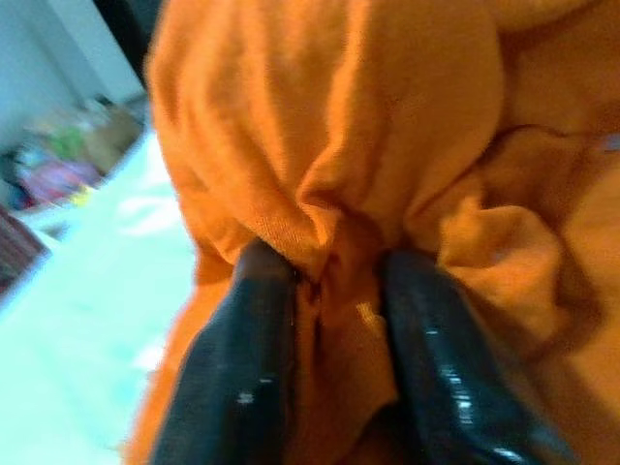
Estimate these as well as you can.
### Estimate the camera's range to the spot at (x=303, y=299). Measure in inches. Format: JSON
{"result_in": 3}

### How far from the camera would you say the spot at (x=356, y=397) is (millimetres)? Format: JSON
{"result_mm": 68}

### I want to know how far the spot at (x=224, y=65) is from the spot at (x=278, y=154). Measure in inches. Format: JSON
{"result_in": 1}

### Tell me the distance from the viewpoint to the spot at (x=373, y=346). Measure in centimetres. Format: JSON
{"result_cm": 7}

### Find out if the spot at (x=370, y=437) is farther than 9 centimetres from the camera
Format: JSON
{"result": false}

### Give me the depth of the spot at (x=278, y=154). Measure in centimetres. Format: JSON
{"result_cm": 8}

